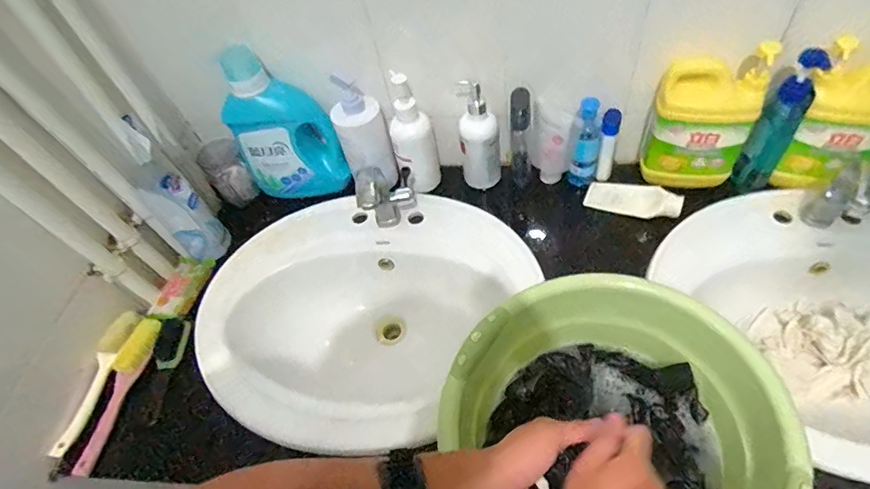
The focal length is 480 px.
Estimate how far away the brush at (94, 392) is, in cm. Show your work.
Opposite edges: (130, 310), (52, 459)
Actual size parallel to the image plane ~ 24.3 cm
Size in pixels = sqrt((130 - 52)**2 + (459 - 310)**2) = 168 px
Distance from the camera = focal length * actual size / size in pixels = 480 * 24.3 / 168 = 69.4 cm
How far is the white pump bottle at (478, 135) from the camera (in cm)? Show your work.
Opposite edges: (475, 81), (480, 190)
Actual size parallel to the image plane ~ 18.6 cm
Size in pixels = sqrt((480 - 475)**2 + (190 - 81)**2) = 109 px
Distance from the camera = focal length * actual size / size in pixels = 480 * 18.6 / 109 = 81.9 cm
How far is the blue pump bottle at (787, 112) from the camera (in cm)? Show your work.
Opposite edges: (819, 47), (740, 193)
Actual size parallel to the image plane ~ 25.1 cm
Size in pixels = sqrt((819 - 740)**2 + (193 - 47)**2) = 166 px
Distance from the camera = focal length * actual size / size in pixels = 480 * 25.1 / 166 = 72.6 cm
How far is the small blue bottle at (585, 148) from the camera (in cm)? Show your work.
Opposite edges: (590, 96), (580, 189)
Actual size parallel to the image plane ~ 15.6 cm
Size in pixels = sqrt((590 - 580)**2 + (189 - 96)**2) = 94 px
Distance from the camera = focal length * actual size / size in pixels = 480 * 15.6 / 94 = 79.7 cm
